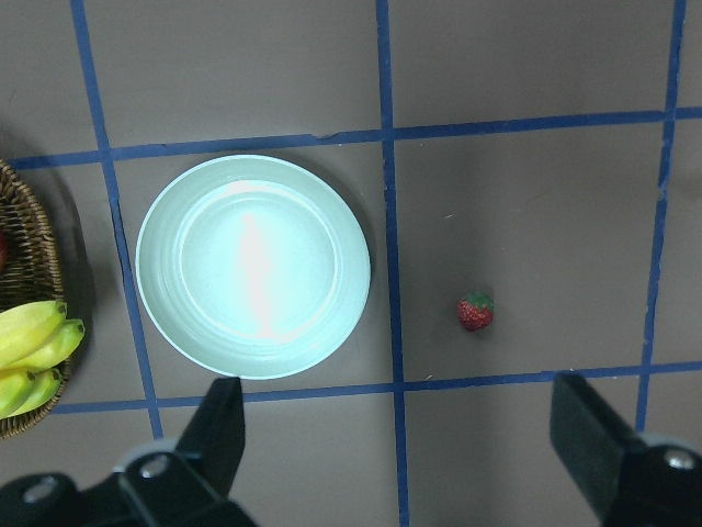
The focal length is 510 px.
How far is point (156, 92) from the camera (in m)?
0.419
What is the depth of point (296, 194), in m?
0.432
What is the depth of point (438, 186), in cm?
44.3
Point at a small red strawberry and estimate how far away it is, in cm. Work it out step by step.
Pixel: (474, 310)
Edge pixels: (474, 292), (474, 331)
Apparent size = 331 − 292 = 39 px
Real size ≈ 3.4 cm
Depth = focal length × real size ÷ apparent size = 510 × 3.4 ÷ 39 = 44.5 cm
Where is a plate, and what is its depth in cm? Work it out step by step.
Pixel: (255, 262)
Edge pixels: (136, 266), (369, 266)
Apparent size = 369 − 136 = 233 px
Real size ≈ 19.6 cm
Depth = focal length × real size ÷ apparent size = 510 × 19.6 ÷ 233 = 42.9 cm
